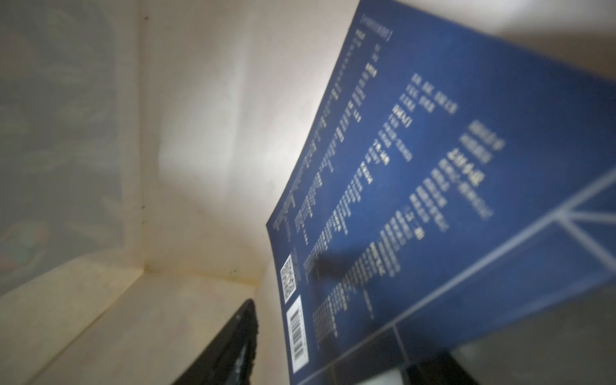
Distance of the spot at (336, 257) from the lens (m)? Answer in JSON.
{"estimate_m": 0.111}

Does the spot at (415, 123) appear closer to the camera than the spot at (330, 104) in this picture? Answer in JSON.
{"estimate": true}

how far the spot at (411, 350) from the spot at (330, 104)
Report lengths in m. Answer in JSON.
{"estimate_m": 0.116}

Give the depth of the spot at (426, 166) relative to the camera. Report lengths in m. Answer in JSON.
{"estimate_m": 0.072}

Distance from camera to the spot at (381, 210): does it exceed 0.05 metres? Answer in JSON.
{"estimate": true}

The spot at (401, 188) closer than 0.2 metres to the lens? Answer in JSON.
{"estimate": true}

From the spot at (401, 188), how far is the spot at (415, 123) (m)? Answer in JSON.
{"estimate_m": 0.022}

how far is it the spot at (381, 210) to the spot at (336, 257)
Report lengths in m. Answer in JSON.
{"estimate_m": 0.038}

